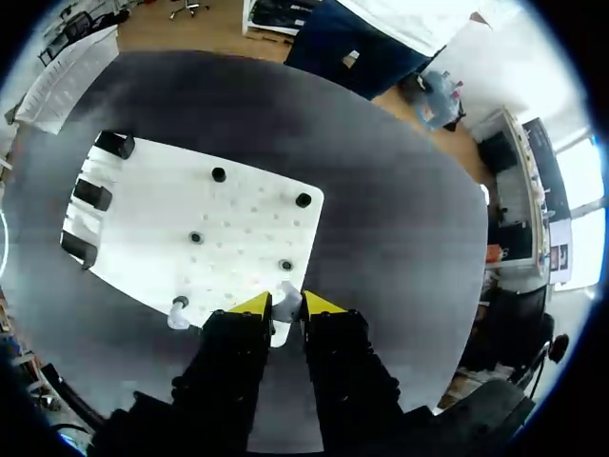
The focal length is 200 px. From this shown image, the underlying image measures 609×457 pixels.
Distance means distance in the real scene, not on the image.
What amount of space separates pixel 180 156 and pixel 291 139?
11.9cm

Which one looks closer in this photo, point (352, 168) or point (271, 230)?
point (271, 230)

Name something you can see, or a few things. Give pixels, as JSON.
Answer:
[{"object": "small white earbud", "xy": [289, 295]}]

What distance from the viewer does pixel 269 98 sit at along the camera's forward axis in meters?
0.21

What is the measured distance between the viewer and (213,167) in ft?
0.58

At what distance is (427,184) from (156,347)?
0.39 meters

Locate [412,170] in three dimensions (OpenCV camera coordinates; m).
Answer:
(0.165, -0.071, 0.238)

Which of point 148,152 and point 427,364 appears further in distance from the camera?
point 427,364

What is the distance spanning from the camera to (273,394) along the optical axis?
0.510ft

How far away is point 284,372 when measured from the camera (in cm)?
16.3

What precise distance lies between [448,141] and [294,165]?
2123 millimetres

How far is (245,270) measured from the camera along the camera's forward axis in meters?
0.17

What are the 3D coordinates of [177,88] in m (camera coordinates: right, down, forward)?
(-0.154, -0.178, 0.190)

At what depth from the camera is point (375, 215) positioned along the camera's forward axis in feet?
0.69

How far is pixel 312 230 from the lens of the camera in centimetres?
18.7

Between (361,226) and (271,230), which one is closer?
(271,230)

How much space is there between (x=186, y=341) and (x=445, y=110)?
1.94 meters

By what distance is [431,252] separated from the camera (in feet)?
0.73
